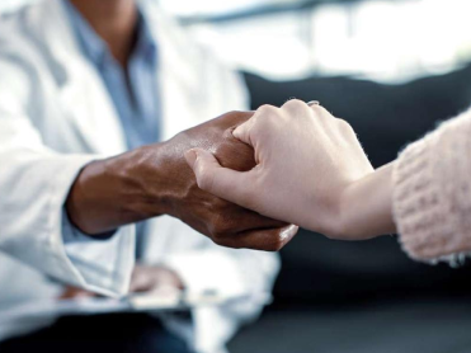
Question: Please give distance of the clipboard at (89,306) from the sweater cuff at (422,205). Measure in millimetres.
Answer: 453 millimeters

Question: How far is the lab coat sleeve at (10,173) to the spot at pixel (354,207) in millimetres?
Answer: 409 millimeters

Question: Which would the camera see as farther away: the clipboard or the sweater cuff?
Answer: the clipboard

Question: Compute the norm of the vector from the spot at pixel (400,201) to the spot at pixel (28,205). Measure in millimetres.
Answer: 427 millimeters

